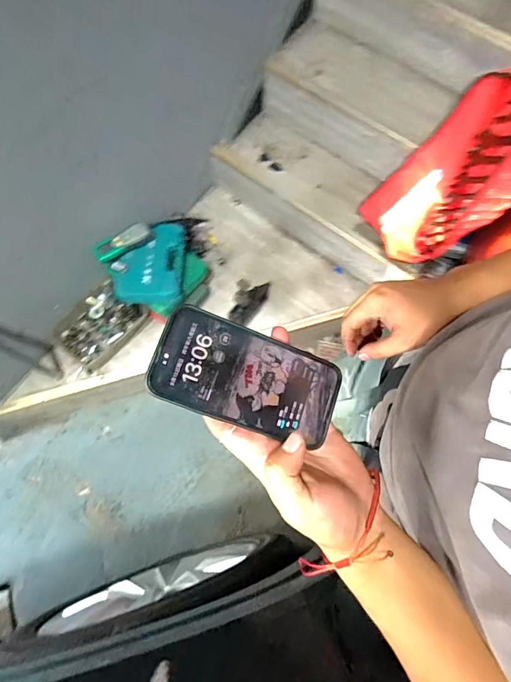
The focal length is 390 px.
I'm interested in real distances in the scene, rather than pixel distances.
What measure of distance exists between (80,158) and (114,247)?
356 mm

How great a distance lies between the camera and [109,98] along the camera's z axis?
3.723 ft

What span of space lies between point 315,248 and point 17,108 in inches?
38.36

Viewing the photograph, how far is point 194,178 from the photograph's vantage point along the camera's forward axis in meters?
1.472

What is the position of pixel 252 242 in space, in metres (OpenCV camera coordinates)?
(-0.012, -0.357, 1.410)

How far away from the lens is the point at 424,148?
0.742 metres

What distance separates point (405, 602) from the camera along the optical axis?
28.2 cm

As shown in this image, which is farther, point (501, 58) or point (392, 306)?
point (501, 58)

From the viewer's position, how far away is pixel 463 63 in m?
1.114

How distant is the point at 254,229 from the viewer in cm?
143.1

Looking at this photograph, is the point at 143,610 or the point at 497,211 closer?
the point at 143,610

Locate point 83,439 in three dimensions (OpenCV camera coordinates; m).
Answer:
(-0.590, 0.337, 1.337)

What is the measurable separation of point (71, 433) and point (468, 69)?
5.516 feet

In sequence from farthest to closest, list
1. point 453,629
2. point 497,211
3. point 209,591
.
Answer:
1. point 497,211
2. point 209,591
3. point 453,629

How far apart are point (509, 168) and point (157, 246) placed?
34.60 inches

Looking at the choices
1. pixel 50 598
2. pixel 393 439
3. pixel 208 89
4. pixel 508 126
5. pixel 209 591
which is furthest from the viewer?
pixel 208 89

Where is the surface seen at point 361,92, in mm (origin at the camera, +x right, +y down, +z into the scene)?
(328, -773, 1212)

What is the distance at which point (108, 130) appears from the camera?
1.213 meters

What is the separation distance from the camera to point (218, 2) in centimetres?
127.6

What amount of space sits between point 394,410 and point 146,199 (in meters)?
1.312

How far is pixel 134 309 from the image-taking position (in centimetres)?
124.9

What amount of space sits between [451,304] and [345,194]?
0.985 meters
